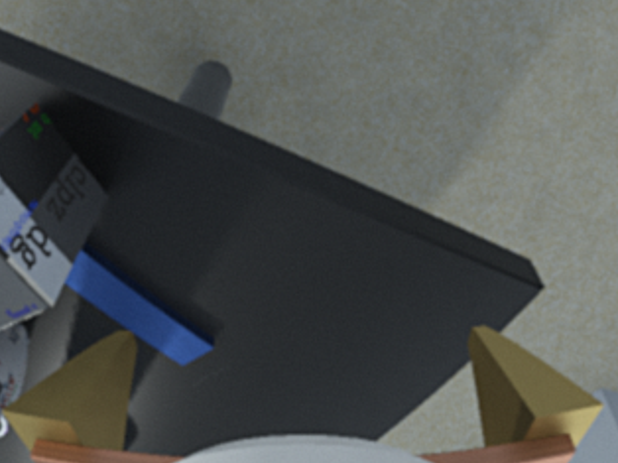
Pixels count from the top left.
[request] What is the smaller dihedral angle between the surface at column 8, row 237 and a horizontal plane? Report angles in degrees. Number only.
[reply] 90
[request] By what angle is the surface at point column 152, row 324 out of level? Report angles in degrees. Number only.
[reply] 0
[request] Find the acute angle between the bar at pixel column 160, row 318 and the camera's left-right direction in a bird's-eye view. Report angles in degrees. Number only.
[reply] 50
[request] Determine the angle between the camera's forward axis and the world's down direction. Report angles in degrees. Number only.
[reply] 37
